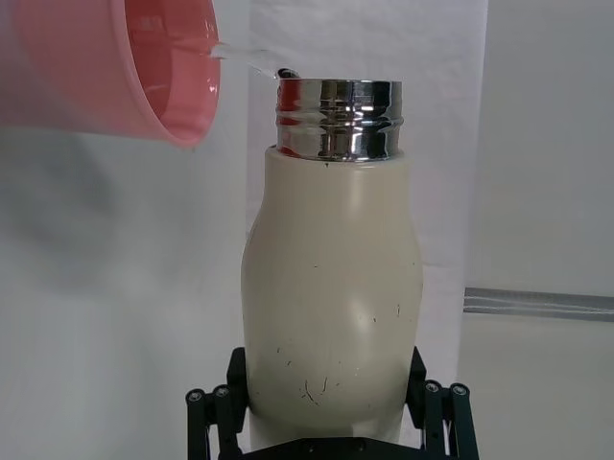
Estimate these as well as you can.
| the stream at 245,59 depth from viewpoint (millimeters) | 444 |
| the spot at 94,76 distance to camera (millimeters) | 101 |
| farther from camera (the spot at 58,426 vs the spot at 534,53) | spot at 534,53 |
| the spot at 450,258 distance from viewpoint (millimeters) | 520 |
